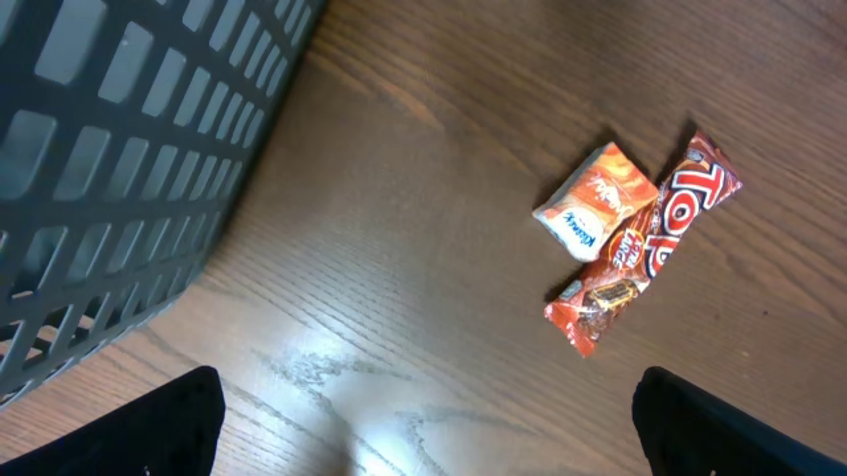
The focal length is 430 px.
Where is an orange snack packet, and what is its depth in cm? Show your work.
Pixel: (606, 191)
Opposite edges: (560, 240), (635, 165)
Size in the image = √((635 - 560)² + (240 - 165)²) = 106 px
Actual size ≈ 7.4 cm
Depth = focal length · actual size / size in the image = 430 · 7.4 / 106 = 30.0 cm
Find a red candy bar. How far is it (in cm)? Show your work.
Pixel: (616, 278)
Opposite edges: (564, 331), (722, 155)
Size in the image = √((722 - 564)² + (331 - 155)²) = 237 px
Actual size ≈ 17.0 cm
Depth = focal length · actual size / size in the image = 430 · 17.0 / 237 = 30.8 cm
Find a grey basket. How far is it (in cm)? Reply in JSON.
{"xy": [146, 79], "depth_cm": 15.1}
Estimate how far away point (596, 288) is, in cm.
31.5
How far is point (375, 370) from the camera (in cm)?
34.1
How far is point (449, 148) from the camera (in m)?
0.33
